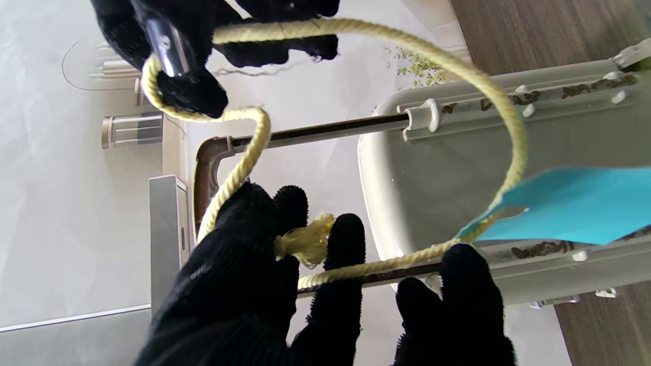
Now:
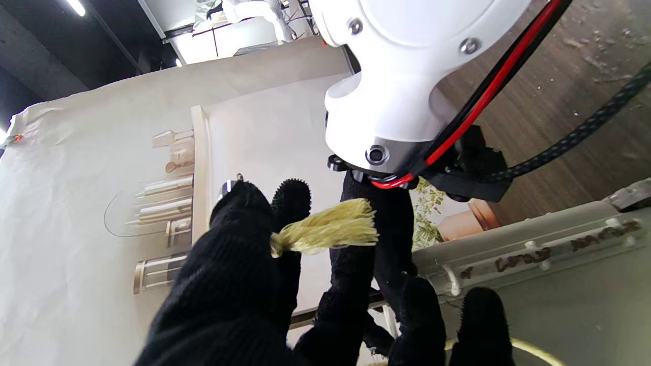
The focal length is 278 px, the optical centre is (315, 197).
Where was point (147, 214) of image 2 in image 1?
[112, 68]
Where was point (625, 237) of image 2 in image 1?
[617, 91]
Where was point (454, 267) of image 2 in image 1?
[438, 103]
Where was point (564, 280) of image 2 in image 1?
[545, 123]
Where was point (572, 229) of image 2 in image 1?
[568, 81]
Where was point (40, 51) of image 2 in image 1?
out of view
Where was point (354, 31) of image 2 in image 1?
out of view
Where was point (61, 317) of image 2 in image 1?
[25, 166]
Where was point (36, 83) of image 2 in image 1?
out of view
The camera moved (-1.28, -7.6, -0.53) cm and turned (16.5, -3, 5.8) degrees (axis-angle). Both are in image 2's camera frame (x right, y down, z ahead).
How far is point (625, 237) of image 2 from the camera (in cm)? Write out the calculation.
Same point in image 1: (617, 91)
Lens distortion: too large to triangulate
Depth by eye ≈ 22.0 cm
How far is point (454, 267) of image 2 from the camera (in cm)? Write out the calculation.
Same point in image 1: (438, 103)
Lens distortion: small
Without the rotation = (438, 103) rotated by (-16.5, 3, -5.8) degrees = (442, 173)
Shift in y = 173 − 267 = -94 px
Pixels from centre = 173 − 197 = -24 px
Depth = (focal length × move down − pixels from centre × move ahead) / shift = (278 × (-7.6) − (-24) × (-0.53)) / (-94) = (-2112.8 − 12.72) / (-94) = -2125.52 / (-94) = 22.6 cm
